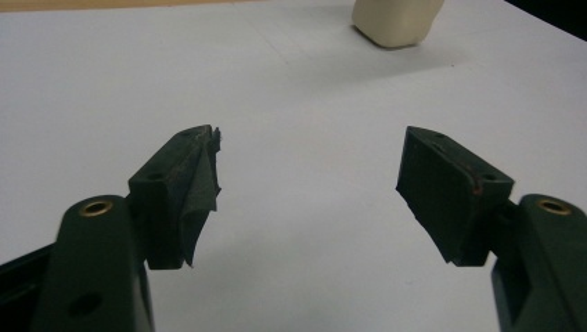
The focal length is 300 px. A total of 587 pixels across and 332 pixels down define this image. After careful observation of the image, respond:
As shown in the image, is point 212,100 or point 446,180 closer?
point 446,180

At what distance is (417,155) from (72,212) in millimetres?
97

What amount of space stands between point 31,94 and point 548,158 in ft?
1.445

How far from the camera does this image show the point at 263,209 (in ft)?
0.630

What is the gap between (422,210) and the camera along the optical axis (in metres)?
0.097

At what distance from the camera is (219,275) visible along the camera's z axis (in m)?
0.160

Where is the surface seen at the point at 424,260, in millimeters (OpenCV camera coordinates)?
(81, 58, 185)

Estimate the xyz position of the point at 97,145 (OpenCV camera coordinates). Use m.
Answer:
(-0.134, -0.014, 0.204)

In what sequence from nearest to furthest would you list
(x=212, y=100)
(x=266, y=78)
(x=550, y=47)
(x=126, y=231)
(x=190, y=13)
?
1. (x=126, y=231)
2. (x=212, y=100)
3. (x=266, y=78)
4. (x=190, y=13)
5. (x=550, y=47)

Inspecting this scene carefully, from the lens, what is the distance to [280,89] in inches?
11.08

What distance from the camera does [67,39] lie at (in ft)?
0.923

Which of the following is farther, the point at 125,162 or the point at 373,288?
the point at 125,162

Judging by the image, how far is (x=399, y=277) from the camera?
0.576 feet

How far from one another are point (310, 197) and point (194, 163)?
12.2cm

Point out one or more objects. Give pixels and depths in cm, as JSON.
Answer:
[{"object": "cup", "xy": [398, 21], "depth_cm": 33.6}]

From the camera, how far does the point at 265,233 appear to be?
0.181 meters

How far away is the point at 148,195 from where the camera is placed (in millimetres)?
74

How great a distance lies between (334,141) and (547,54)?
42.3 cm
